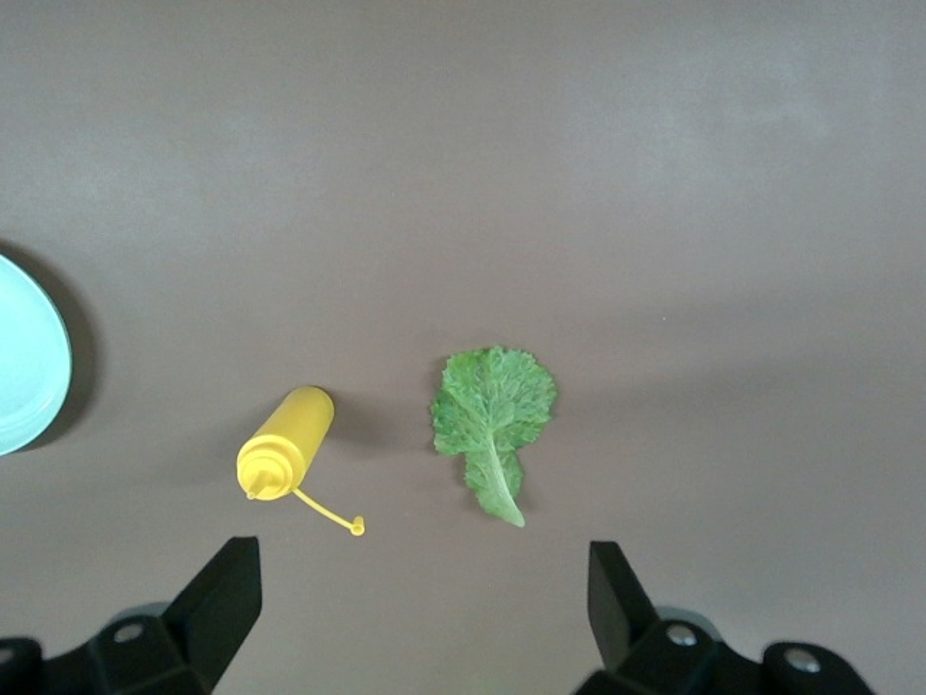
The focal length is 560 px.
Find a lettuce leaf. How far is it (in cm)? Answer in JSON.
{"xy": [492, 413], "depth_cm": 52.1}
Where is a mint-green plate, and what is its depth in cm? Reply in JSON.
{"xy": [29, 355], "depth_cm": 49.1}
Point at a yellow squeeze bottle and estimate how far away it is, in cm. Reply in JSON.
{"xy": [287, 442], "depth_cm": 39.2}
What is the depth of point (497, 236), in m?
0.51
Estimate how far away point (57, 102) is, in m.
0.46
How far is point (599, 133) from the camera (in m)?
0.49
